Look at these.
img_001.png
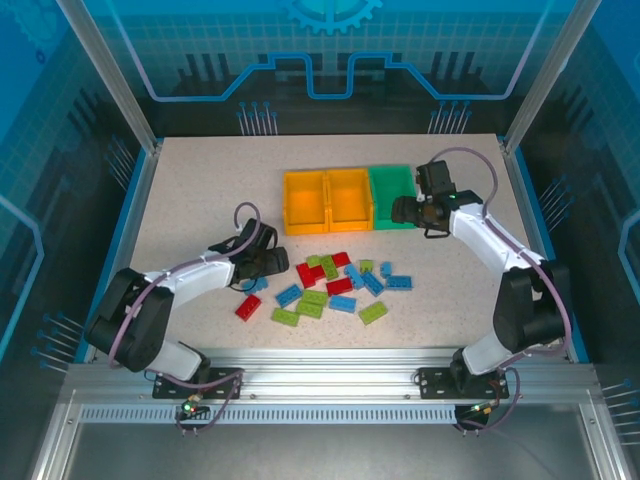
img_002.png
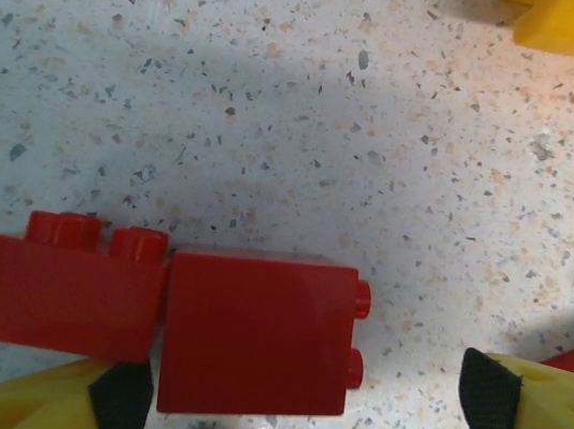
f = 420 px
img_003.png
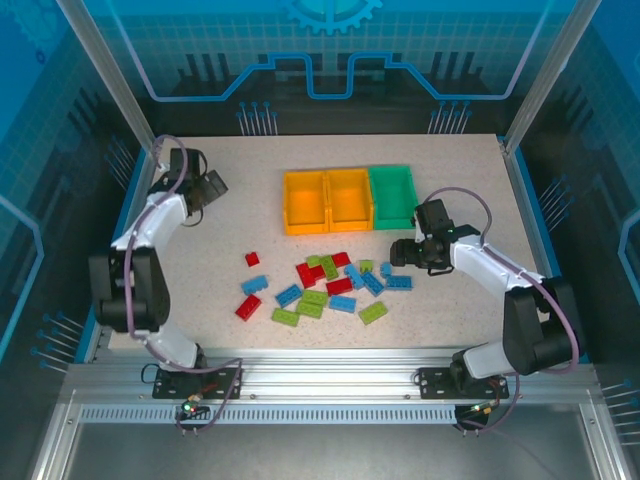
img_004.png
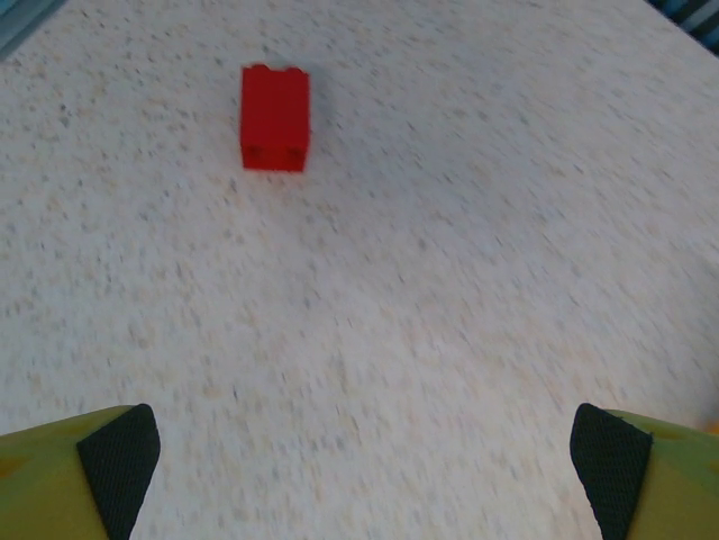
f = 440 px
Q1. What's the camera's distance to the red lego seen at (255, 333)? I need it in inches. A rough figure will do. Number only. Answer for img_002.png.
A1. 3

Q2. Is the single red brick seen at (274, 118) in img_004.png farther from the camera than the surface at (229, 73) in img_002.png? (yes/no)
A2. yes

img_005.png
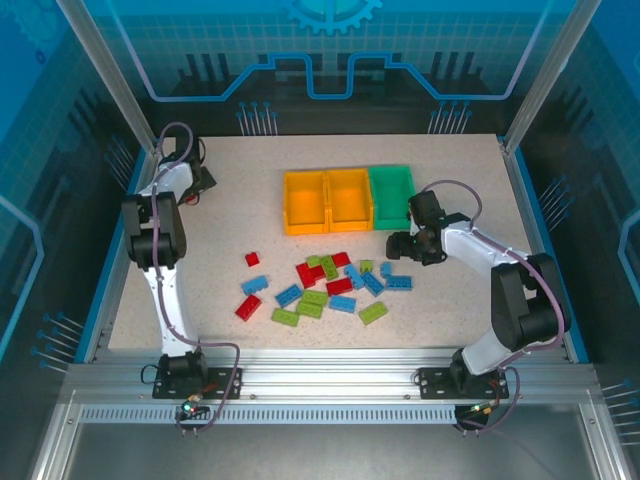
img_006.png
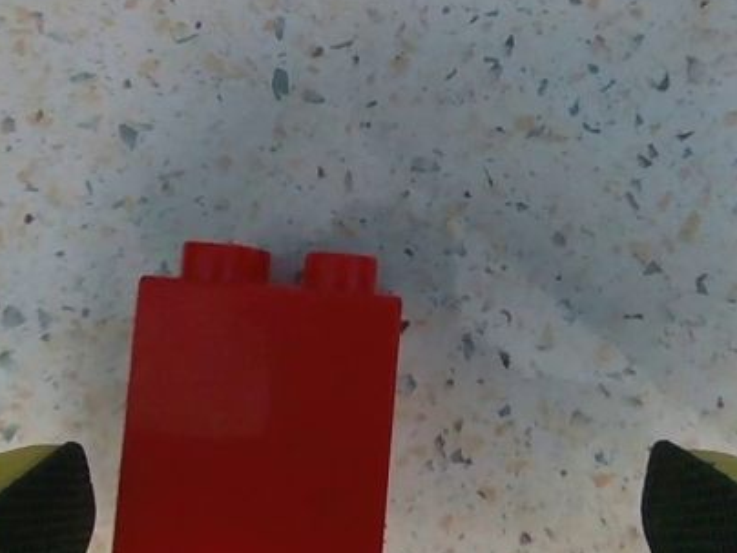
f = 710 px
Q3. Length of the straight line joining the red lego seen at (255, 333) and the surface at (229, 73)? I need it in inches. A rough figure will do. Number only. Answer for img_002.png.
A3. 3

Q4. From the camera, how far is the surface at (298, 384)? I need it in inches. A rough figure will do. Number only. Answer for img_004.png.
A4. 8

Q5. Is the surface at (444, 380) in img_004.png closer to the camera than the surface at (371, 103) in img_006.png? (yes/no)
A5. no

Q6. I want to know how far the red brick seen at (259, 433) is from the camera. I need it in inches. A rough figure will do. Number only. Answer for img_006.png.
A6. 4

